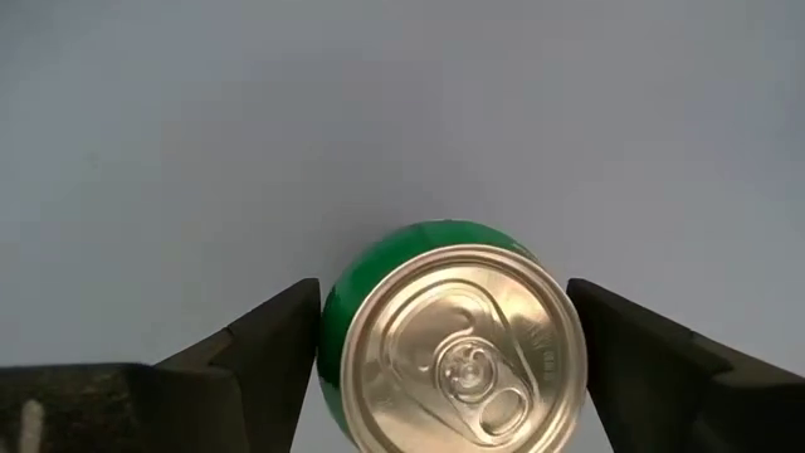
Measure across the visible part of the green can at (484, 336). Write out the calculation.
Real size ≈ 5.6 cm
Endpoints: (321, 336), (584, 336)
Size in the image = 584 − 321 = 263 px
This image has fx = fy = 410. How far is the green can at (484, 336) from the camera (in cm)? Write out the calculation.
Depth = focal length × real size / size in the image = 410 × 5.6 / 263 = 8.7 cm
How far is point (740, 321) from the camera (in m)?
0.231
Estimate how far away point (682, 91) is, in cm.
23.0
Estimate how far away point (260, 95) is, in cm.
19.3
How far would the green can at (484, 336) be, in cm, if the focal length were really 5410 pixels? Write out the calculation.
Depth = focal length × real size / size in the image = 5410 × 5.6 / 263 = 115.2 cm
